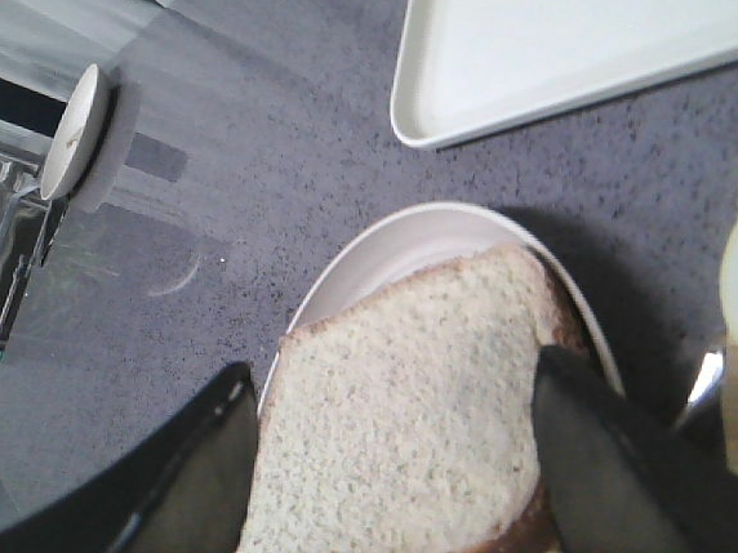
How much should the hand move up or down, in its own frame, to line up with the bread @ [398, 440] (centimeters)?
down: 4.9cm
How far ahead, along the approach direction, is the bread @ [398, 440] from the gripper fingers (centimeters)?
about 5.1cm
